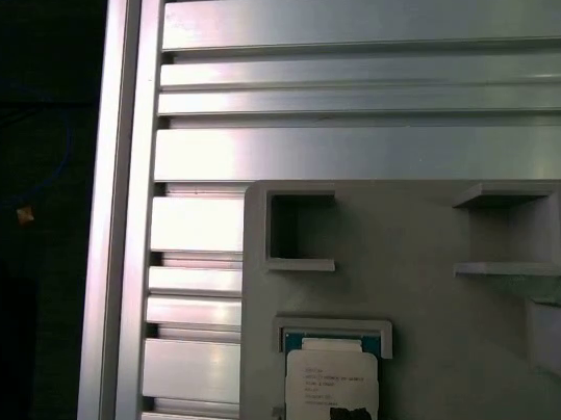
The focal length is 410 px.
**Estimate the true distance between the point at (536, 236) and the point at (84, 201). Measure in centimetres. No need to be exact.**
102

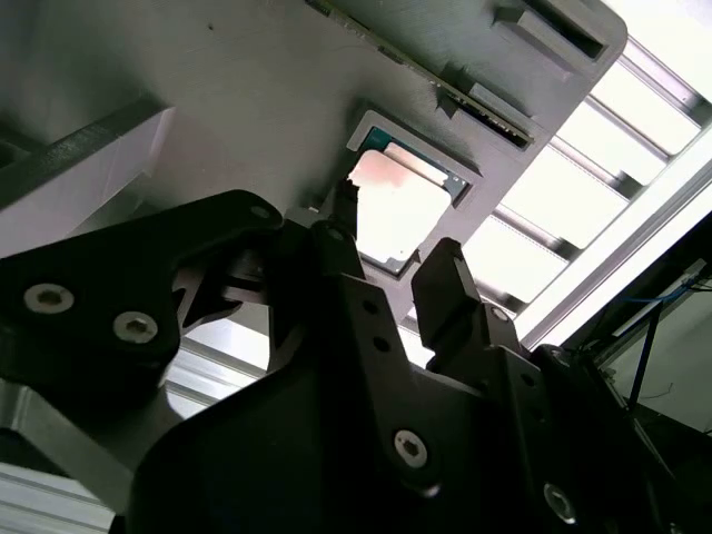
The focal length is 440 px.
**Estimate the true distance between the point at (661, 347) and the point at (269, 495). Measure in centimetres. No need to be exact.**
137

